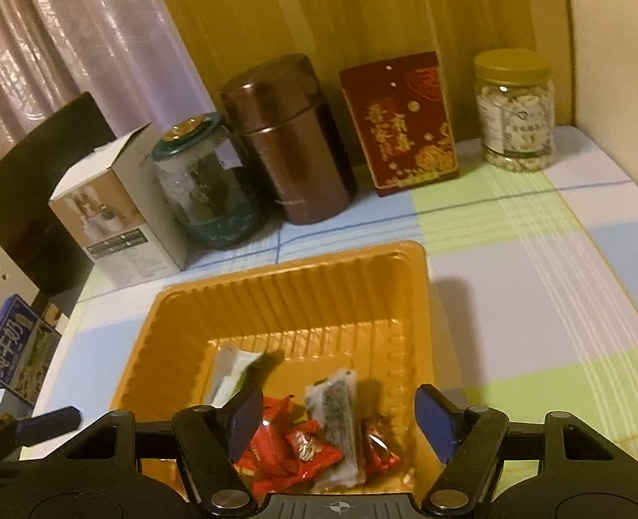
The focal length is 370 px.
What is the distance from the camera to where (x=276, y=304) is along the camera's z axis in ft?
1.12

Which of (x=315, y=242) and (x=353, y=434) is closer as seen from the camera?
(x=353, y=434)

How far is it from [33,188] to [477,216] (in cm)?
81.2

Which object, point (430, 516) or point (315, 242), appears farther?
point (315, 242)

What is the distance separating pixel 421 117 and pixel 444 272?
17.7 cm

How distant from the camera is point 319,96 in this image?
39.5 cm

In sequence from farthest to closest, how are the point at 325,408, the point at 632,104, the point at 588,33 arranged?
1. the point at 588,33
2. the point at 632,104
3. the point at 325,408

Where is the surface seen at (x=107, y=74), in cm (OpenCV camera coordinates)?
(-83.7, -75.4, 117.5)

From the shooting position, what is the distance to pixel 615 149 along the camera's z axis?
1.208 ft

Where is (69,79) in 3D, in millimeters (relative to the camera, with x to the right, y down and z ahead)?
(-991, -744, 1110)

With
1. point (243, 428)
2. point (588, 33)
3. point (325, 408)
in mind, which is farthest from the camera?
point (588, 33)

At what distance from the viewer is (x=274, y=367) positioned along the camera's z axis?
32.9cm

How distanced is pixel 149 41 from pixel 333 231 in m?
1.21

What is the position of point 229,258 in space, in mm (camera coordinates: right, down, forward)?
(-117, -3, 482)

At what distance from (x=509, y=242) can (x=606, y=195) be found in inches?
6.18

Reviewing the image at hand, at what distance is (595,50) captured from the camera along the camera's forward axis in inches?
12.92

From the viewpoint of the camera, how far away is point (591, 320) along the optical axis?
0.816ft

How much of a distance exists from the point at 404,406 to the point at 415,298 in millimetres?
84

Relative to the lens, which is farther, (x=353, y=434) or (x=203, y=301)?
(x=203, y=301)

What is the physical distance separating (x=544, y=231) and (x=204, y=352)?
1.246 feet

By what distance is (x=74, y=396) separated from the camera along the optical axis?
393mm

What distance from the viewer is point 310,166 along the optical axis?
1.401 ft

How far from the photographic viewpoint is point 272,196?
47.0 centimetres
